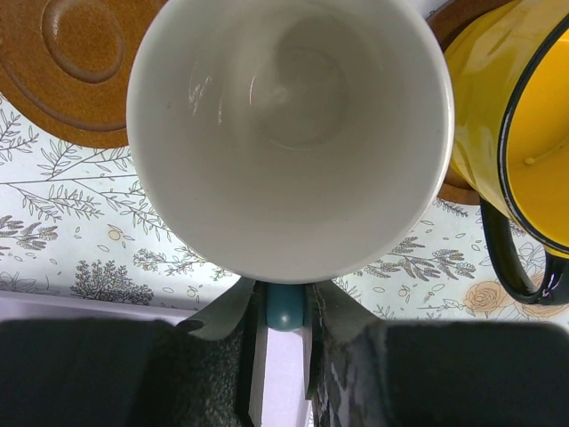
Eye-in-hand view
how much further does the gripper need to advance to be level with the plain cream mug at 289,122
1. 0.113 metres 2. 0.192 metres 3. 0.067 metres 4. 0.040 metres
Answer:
3.
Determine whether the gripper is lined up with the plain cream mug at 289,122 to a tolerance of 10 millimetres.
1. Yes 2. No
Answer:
2.
